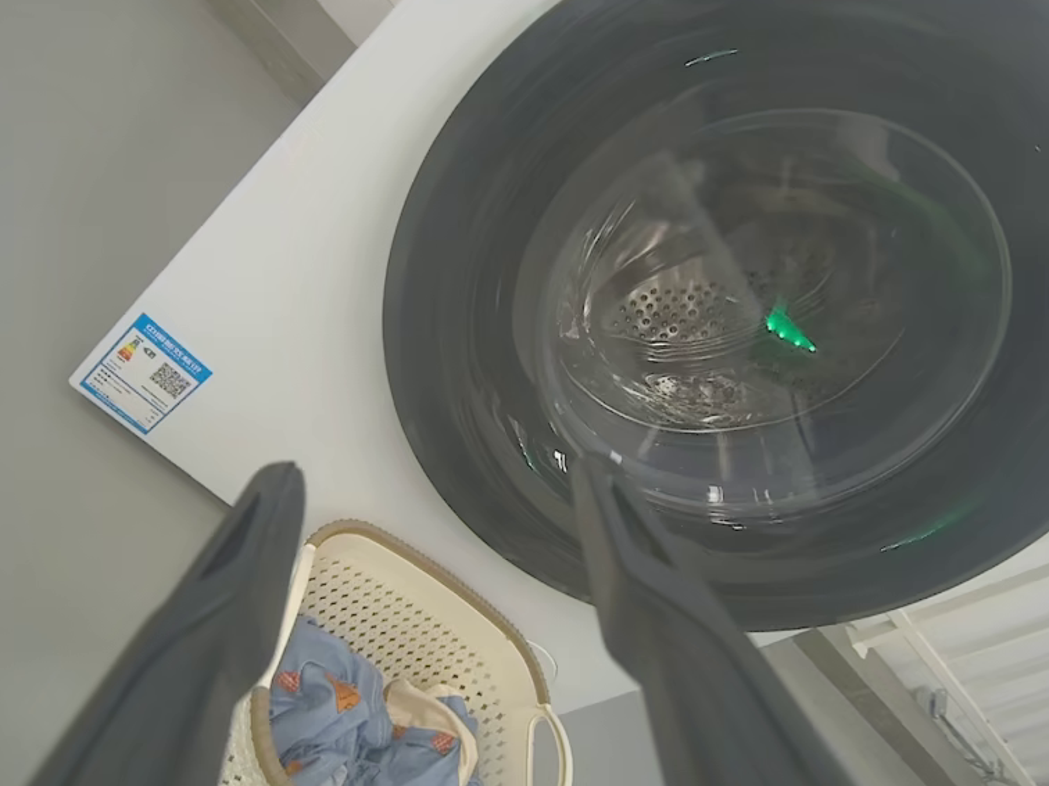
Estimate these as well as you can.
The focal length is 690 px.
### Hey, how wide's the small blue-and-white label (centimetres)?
6.6

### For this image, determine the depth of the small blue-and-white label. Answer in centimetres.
52.6

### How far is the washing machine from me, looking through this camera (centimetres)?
41.7

